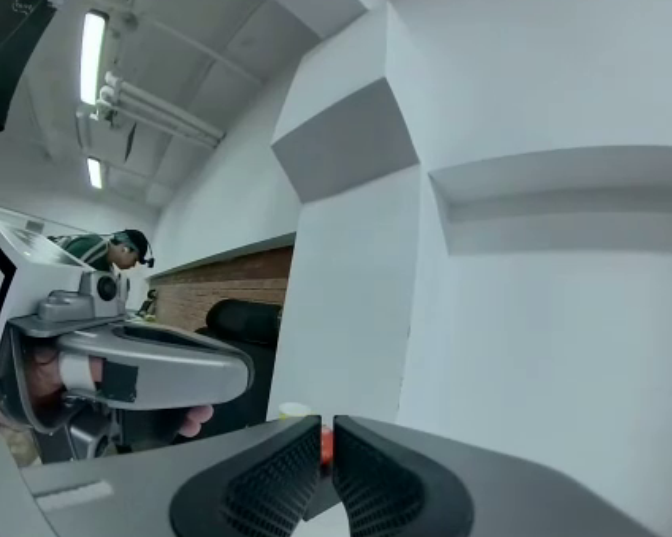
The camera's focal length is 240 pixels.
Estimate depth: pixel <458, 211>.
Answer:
640 millimetres
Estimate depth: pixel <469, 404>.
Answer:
474 millimetres
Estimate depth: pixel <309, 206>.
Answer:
775 millimetres
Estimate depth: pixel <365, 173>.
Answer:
618 millimetres
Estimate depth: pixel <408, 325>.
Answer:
441 millimetres
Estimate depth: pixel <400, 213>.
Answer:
531 millimetres
